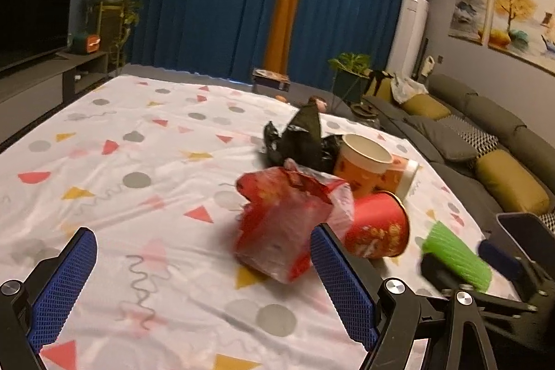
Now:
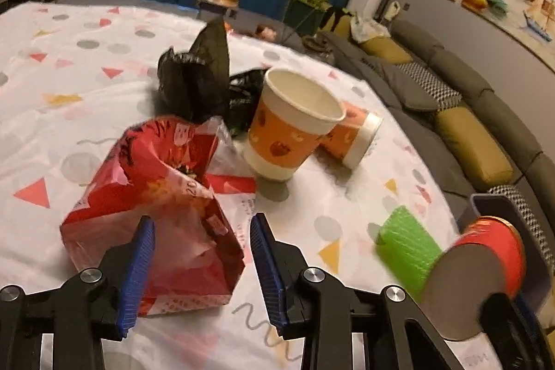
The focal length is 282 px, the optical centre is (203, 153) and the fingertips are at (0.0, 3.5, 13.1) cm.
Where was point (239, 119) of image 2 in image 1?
[324, 169]
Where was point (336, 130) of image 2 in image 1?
[387, 173]
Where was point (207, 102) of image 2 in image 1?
[307, 158]
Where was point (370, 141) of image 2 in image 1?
[411, 180]
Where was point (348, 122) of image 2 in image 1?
[394, 167]
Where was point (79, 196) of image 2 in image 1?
[231, 216]
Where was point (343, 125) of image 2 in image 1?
[392, 169]
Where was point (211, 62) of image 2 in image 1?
[310, 131]
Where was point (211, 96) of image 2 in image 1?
[310, 154]
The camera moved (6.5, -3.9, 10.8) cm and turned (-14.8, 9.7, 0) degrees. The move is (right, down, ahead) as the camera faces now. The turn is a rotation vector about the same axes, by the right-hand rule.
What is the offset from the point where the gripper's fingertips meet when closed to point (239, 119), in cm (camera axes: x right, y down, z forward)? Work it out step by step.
In image 1: (324, 169)
Lens distortion: too large to triangulate
Depth: about 25.5 cm
Right of the camera = (x - centre x) * depth / focal length = (239 - 203) * 25.5 / 282 = 3.3 cm
Down from the camera = (y - centre y) * depth / focal length = (119 - 153) * 25.5 / 282 = -3.1 cm
Offset = (right, down, depth) - fingertips = (3.3, -3.1, 25.5) - (0.0, 3.5, 13.1) = (3.3, -6.6, 12.4) cm
Between the fingers? no
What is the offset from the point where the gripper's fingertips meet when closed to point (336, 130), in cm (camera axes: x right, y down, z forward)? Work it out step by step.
In image 1: (387, 173)
Lens distortion: too large to triangulate
Depth: about 26.1 cm
Right of the camera: about 13.4 cm
Down from the camera: about -2.3 cm
Offset = (right, down, depth) - fingertips = (13.4, -2.3, 26.1) - (0.0, 3.5, 13.1) = (13.4, -5.8, 13.0) cm
Between the fingers? no
